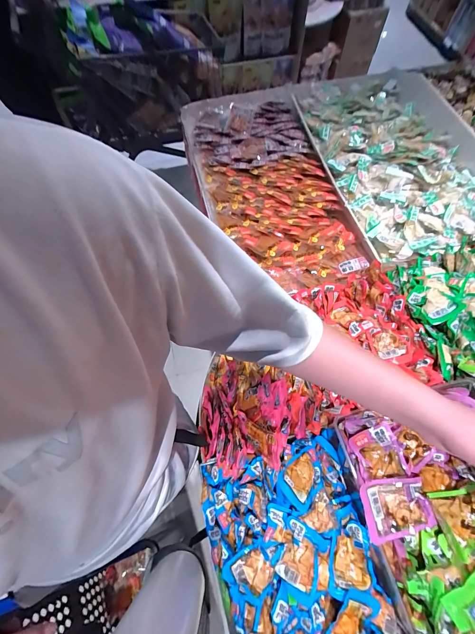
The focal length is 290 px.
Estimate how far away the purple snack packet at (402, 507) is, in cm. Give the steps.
Opposite edges: (366, 523), (429, 503)
Actual span: about 9.3 cm
Span in the image = sqrt((429 - 366)^2 + (523 - 503)^2) = 66 px
Distance from the camera = focal length * actual span / span in the image = 290 * 9.3 / 66 = 40.9 cm
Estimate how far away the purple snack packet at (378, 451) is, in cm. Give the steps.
Opposite edges: (377, 424), (399, 476)
Actual span: about 8.6 cm
Span in the image = sqrt((399 - 377)^2 + (476 - 424)^2) = 56 px
Distance from the camera = focal length * actual span / span in the image = 290 * 8.6 / 56 = 44.5 cm
